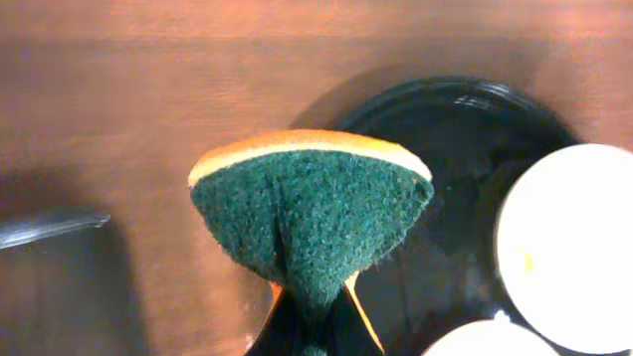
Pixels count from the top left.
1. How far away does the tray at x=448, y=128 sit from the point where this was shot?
That's 30.6 centimeters.
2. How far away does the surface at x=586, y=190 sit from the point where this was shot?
That's 31.9 centimeters.
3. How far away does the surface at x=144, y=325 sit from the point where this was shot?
That's 23.4 centimeters.
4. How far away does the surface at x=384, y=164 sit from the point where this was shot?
That's 8.2 centimeters.
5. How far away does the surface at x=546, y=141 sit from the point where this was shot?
That's 32.5 centimeters.
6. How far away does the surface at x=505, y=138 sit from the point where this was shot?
That's 31.9 centimeters.
